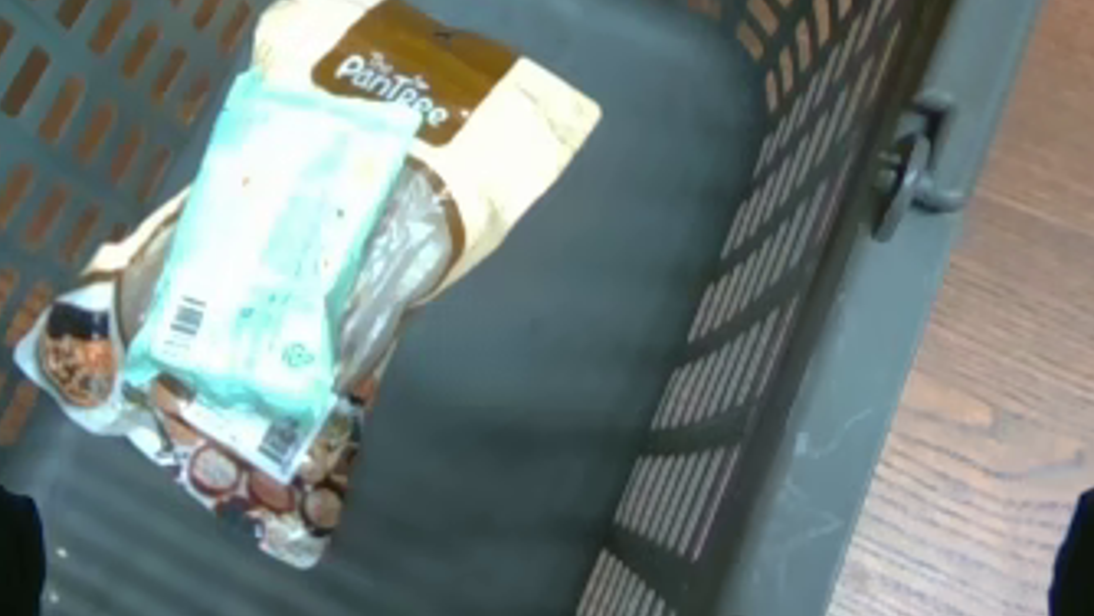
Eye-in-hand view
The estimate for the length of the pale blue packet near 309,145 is 140 mm.
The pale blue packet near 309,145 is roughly 73 mm across.
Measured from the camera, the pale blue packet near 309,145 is 420 mm away.
